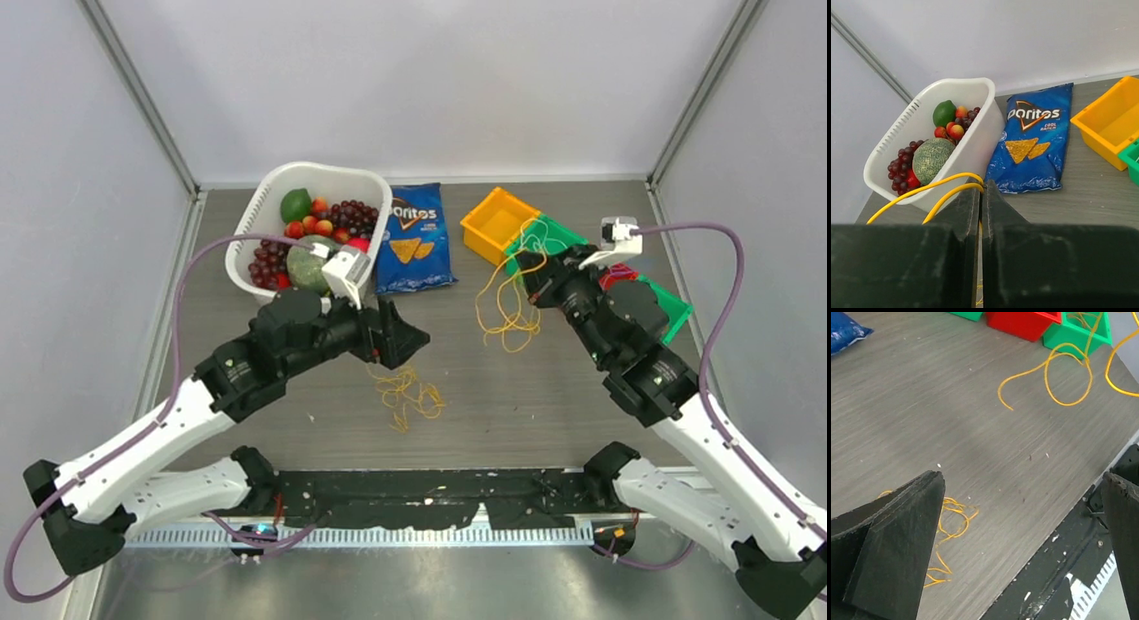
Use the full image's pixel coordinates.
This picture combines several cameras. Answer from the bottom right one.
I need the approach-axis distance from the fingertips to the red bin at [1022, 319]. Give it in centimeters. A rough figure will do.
roughly 41 centimeters
